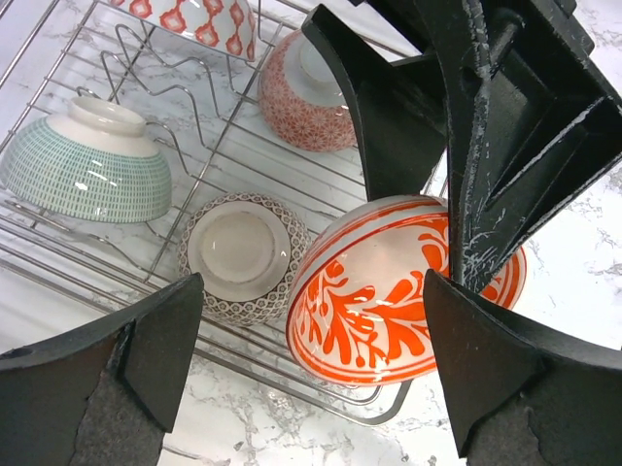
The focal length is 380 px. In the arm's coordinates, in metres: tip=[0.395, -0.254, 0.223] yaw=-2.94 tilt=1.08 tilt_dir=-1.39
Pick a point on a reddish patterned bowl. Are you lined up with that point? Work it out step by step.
Reddish patterned bowl: at (357, 327)
Spot straight below the gripper: (312, 281)
Offset right in the image: about 0.025 m
Offset up in the image: about -0.021 m
Image right, in the arm's axes = (cos(yaw), sin(yaw)) = (cos(-2.94), sin(-2.94)) = (-0.980, -0.200)
Image up, in the arm's axes = (-sin(yaw), cos(yaw)) = (0.200, -0.980)
Move = offset right * image right + offset up * image up = 0.025 * (-0.980, -0.200) + (-0.021) * (0.200, -0.980) = (-0.029, 0.016) m
Target = tip + move = (0.395, -0.254) + (-0.029, 0.016) = (0.366, -0.238) m
Length of the move = sqrt((-0.029)^2 + 0.016^2) = 0.033 m
Lined up (within 0.02 m)? 0.033 >= 0.02, so no
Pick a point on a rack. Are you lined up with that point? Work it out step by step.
Rack: at (195, 92)
Spot straight below the gripper: (312, 281)
Offset right in the image: about -0.113 m
Offset up in the image: about 0.203 m
Image right, in the arm's axes = (cos(yaw), sin(yaw)) = (cos(-2.94), sin(-2.94)) = (-0.980, -0.200)
Image up, in the arm's axes = (-sin(yaw), cos(yaw)) = (0.200, -0.980)
Move = offset right * image right + offset up * image up = -0.113 * (-0.980, -0.200) + 0.203 * (0.200, -0.980) = (0.151, -0.176) m
Target = tip + move = (0.395, -0.254) + (0.151, -0.176) = (0.546, -0.430) m
Length of the move = sqrt(0.151^2 + (-0.176)^2) = 0.232 m
Lined up (within 0.02 m)? 0.232 >= 0.02, so no
